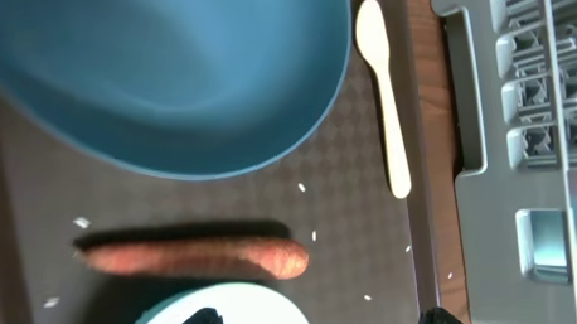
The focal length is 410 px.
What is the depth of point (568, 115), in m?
0.52
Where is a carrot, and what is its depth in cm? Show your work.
Position in the image: (250, 259)
Edges: (82, 258), (308, 258)
Span in the image = 308 - 82 = 226 px
Actual span: about 12.8 cm
Depth = focal length * actual span / span in the image = 410 * 12.8 / 226 = 23.2 cm
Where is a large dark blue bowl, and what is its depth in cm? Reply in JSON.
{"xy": [169, 57], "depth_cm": 23.8}
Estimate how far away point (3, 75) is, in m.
0.16
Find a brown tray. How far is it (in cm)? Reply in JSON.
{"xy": [37, 184], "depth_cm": 20.0}
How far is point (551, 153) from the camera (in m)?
0.33
